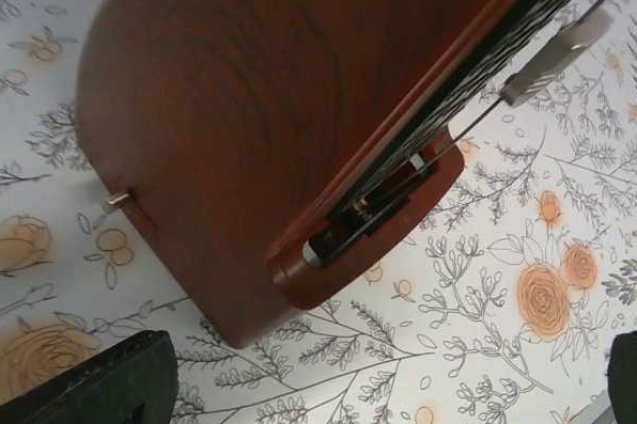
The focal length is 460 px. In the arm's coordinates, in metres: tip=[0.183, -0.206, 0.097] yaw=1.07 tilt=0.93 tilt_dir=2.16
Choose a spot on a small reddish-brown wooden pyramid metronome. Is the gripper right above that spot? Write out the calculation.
Small reddish-brown wooden pyramid metronome: at (293, 53)
Going straight down, the gripper lands at: (263, 359)
Error right in the picture ≈ -0.034 m (as if seen from straight overhead; perspective puts the point's pixel right of the landing spot)
Error up in the picture ≈ 0.045 m
Picture right, in the arm's axes = (cos(yaw), sin(yaw)) = (cos(1.07), sin(1.07)) = (0.480, 0.877)
Picture up, in the arm's axes = (-sin(yaw), cos(yaw)) = (-0.877, 0.480)
Move = error right × picture right + error up × picture up = -0.034 × (0.480, 0.877) + 0.045 × (-0.877, 0.480) = (-0.056, -0.008) m
New position = tip + move = (0.183, -0.206) + (-0.056, -0.008) = (0.127, -0.214) m
Length of the move = √((-0.056)² + (-0.008)²) = 0.057 m
Lined up (within 0.02 m)? 0.057 ≥ 0.02, so no
